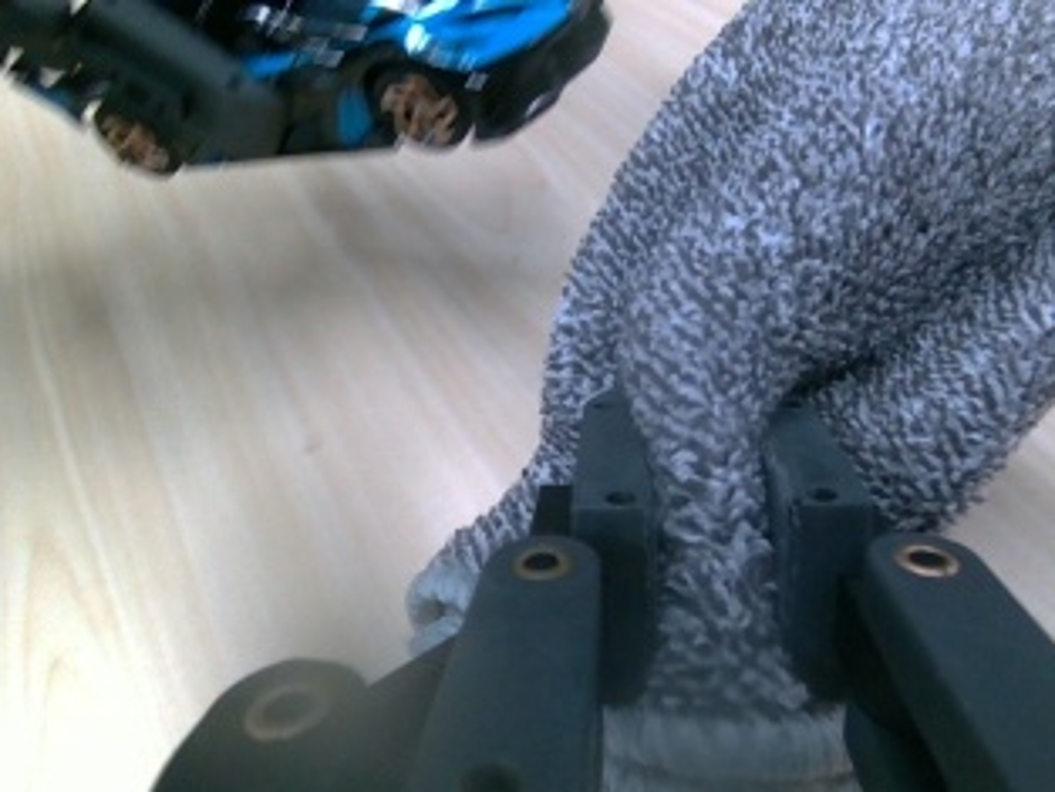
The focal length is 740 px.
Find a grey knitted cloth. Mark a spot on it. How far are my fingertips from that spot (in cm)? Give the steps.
Where the fingertips would meet: pixel (687, 446), depth ≈ 11.2 cm
Grey knitted cloth: pixel (911, 214), depth ≈ 9.0 cm
Forward = object depth - fingertip depth = 9.0 - 11.2 = -2.2 cm
Right of the fingertips ≈ 2.6 cm
Down from the fingertips ≈ -3.0 cm
Total distance = √(forward² + right² + down²) = √((-2.2)² + 2.6² + (-3.0)²) = 4.5 cm
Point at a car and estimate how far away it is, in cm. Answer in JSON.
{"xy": [210, 82], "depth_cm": 15.6}
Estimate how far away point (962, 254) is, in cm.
9.4
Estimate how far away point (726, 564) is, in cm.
8.4
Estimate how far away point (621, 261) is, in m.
0.110
